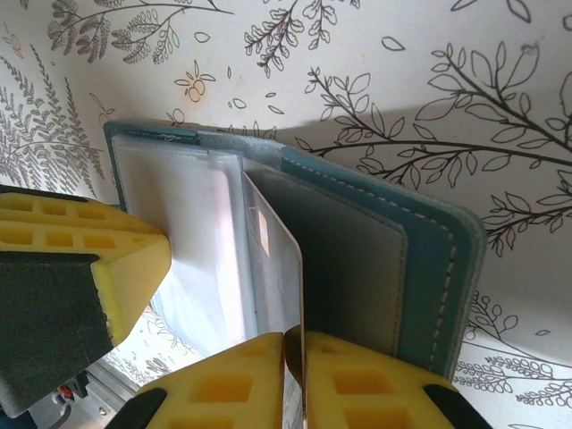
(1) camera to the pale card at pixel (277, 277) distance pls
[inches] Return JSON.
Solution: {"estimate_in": 4}
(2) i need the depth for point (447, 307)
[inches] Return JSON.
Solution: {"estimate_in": 3}
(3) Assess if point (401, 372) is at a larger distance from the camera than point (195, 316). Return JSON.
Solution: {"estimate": false}
